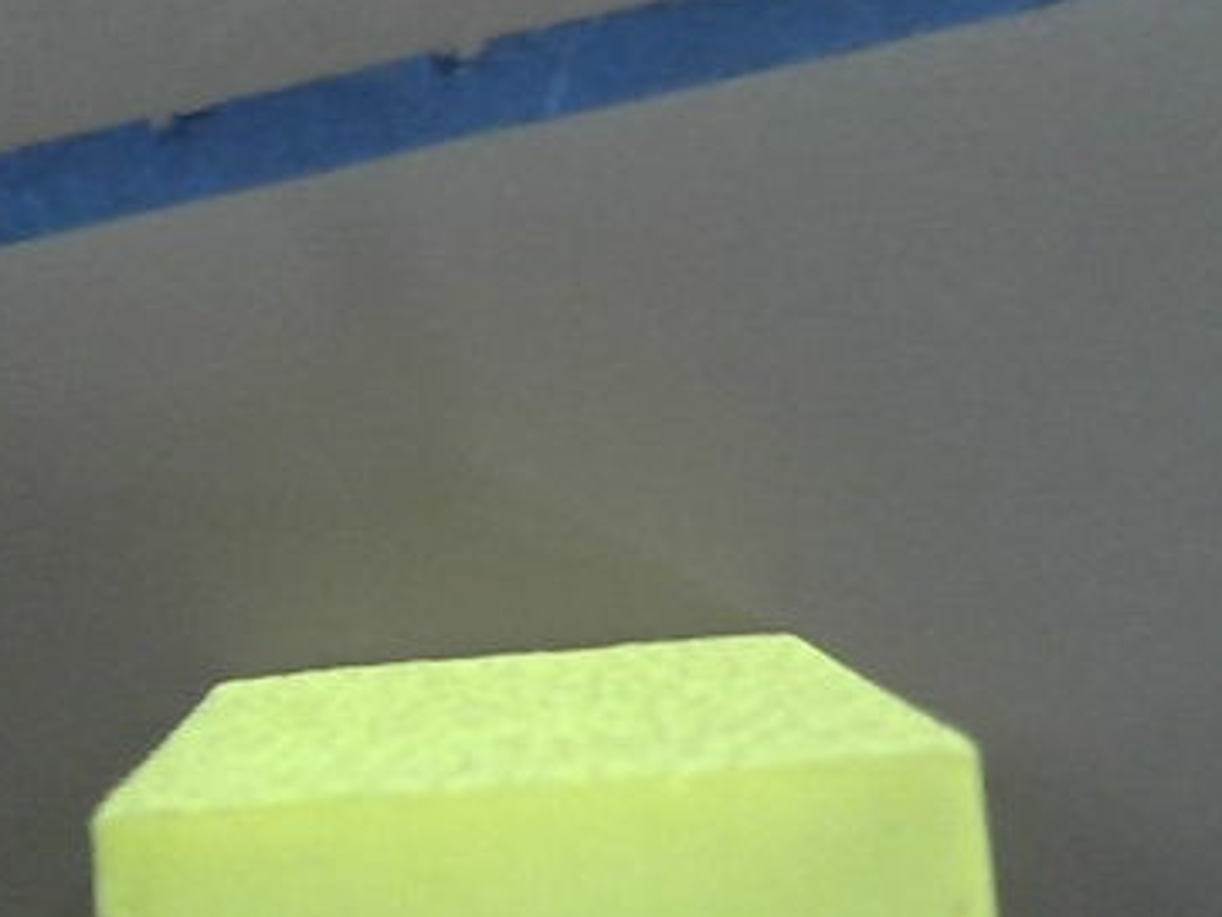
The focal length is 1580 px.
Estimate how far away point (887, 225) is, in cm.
16.7
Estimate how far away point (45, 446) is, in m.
0.167
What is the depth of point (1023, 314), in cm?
16.7
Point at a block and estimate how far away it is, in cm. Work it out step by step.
Location: (636, 884)
Edges: (96, 879), (989, 879)
Size in the image = 989 - 96 = 893 px
Actual size ≈ 5.8 cm
Depth = focal length · actual size / size in the image = 1580 · 5.8 / 893 = 10.3 cm
